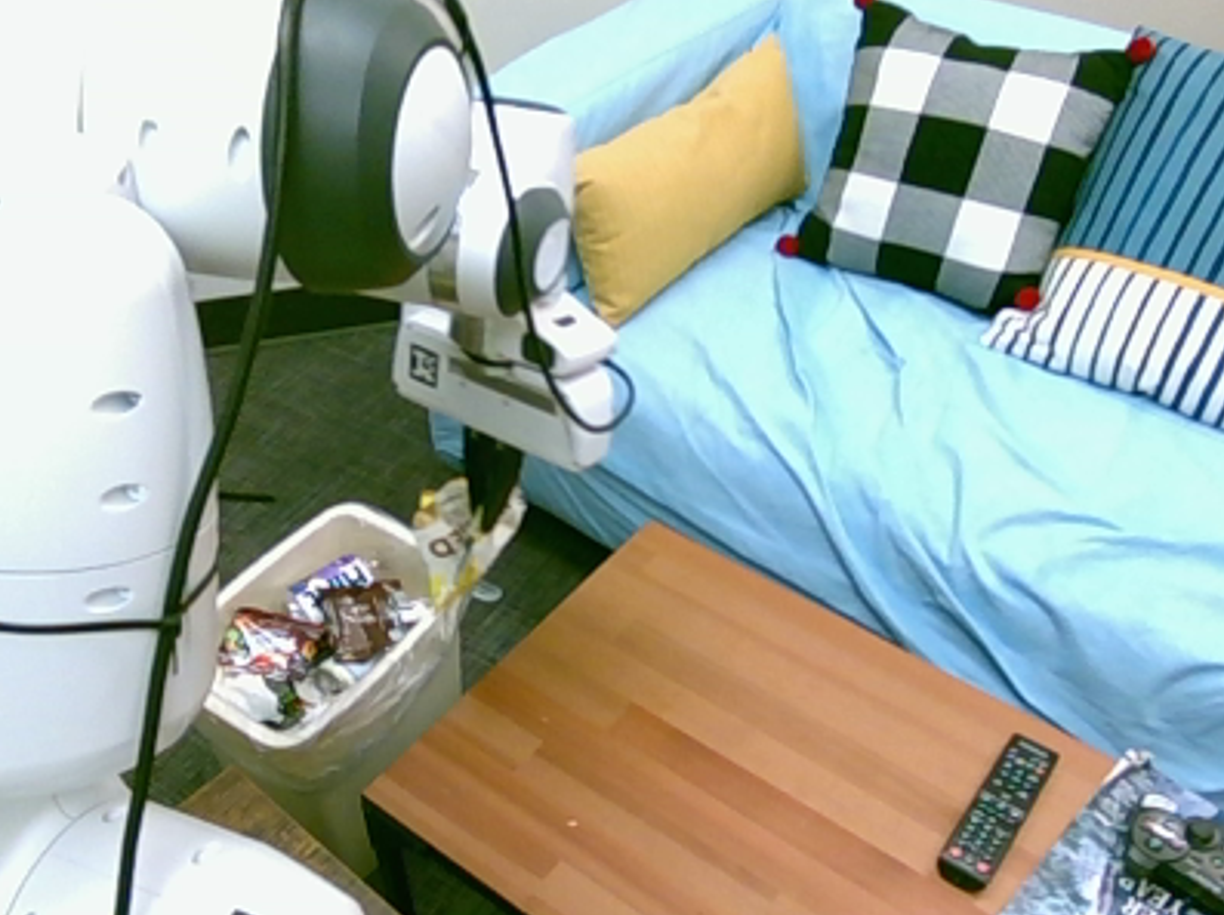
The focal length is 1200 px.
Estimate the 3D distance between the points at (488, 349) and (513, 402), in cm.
5.2
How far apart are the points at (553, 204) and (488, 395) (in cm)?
19.8
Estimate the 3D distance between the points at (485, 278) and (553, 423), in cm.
16.6
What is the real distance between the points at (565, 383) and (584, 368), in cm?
1.8
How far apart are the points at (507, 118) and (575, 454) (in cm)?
24.2
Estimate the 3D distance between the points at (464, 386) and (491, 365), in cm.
5.1
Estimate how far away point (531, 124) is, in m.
0.805
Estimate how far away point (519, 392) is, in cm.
92.7
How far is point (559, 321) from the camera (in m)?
0.886
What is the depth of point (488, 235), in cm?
75.8
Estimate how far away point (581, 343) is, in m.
0.874
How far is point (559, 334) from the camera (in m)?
0.874
